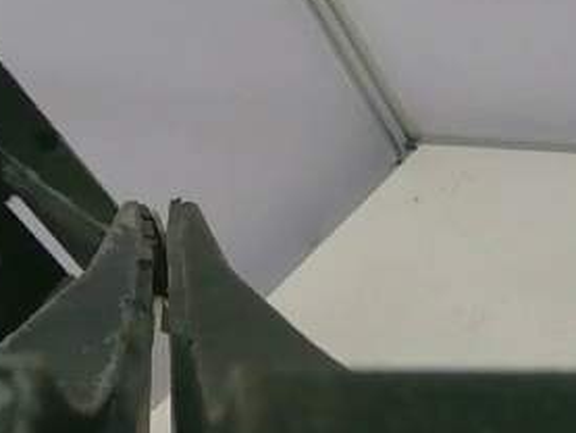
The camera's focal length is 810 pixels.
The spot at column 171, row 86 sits 92.9 centimeters from the camera.
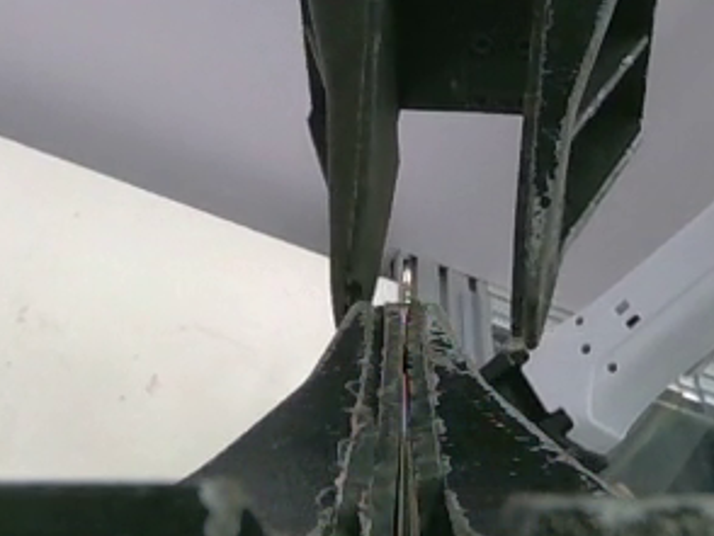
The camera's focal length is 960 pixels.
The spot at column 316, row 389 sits 10.5 centimeters from the camera.
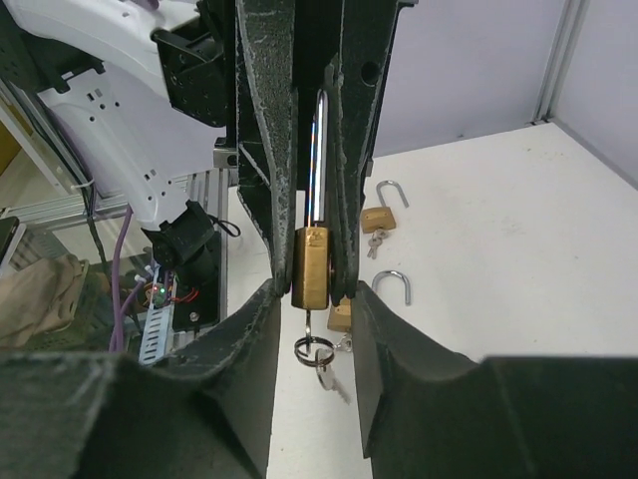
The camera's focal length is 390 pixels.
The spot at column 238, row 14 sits 13.5 centimeters from the camera.
